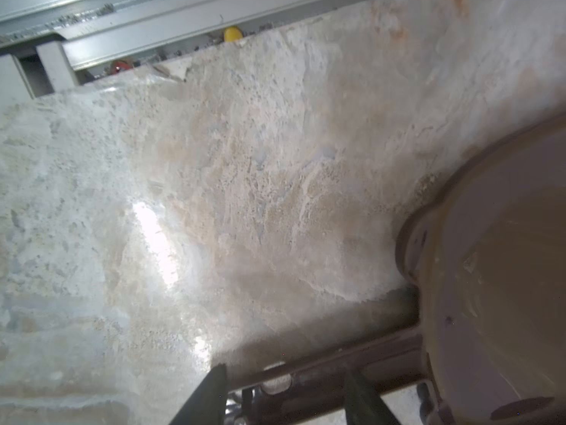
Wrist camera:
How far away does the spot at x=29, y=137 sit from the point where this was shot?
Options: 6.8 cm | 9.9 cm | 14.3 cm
9.9 cm
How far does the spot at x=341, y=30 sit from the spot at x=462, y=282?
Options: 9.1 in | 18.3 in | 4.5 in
4.5 in
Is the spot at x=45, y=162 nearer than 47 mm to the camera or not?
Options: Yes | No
No
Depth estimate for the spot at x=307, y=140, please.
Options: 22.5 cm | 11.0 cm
11.0 cm
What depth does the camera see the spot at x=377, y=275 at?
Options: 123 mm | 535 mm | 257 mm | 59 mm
123 mm
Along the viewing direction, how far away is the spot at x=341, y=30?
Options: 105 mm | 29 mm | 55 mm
105 mm
